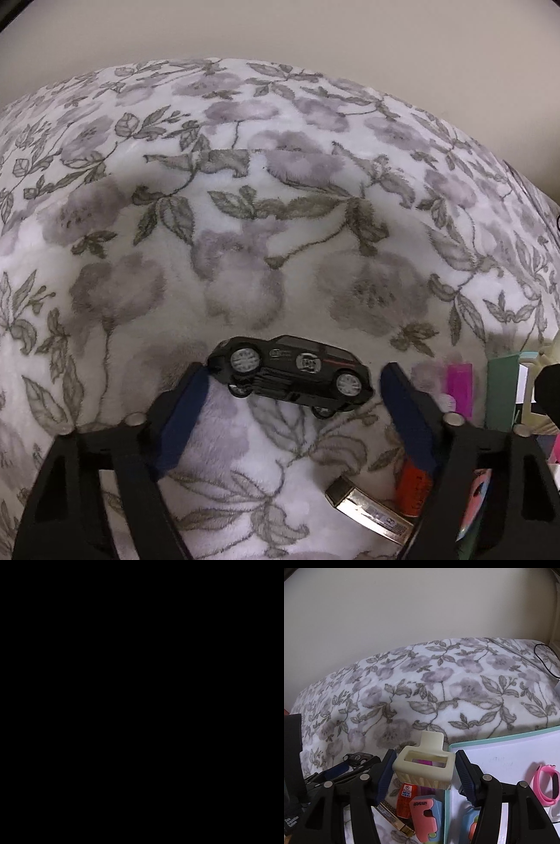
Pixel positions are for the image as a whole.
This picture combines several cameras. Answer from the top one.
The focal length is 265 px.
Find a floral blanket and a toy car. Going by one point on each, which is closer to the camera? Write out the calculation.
Floral blanket: at (250, 241), depth ≈ 15.1 cm
Toy car: at (291, 373), depth ≈ 10.3 cm
Comparison: 10.3 < 15.1
Closer: toy car
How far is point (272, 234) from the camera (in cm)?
15.5
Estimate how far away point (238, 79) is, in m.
0.215
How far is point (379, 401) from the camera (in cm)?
13.4
